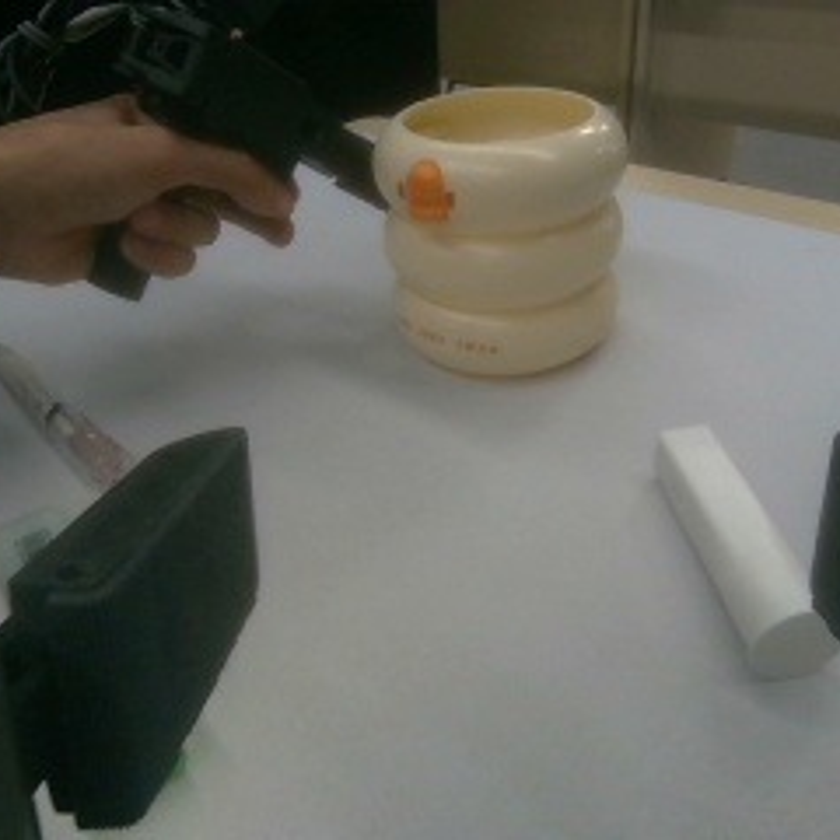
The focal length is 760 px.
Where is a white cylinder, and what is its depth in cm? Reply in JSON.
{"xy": [743, 547], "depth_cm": 21.5}
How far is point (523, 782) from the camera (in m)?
0.188
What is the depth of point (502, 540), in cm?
25.3
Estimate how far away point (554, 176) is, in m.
0.273
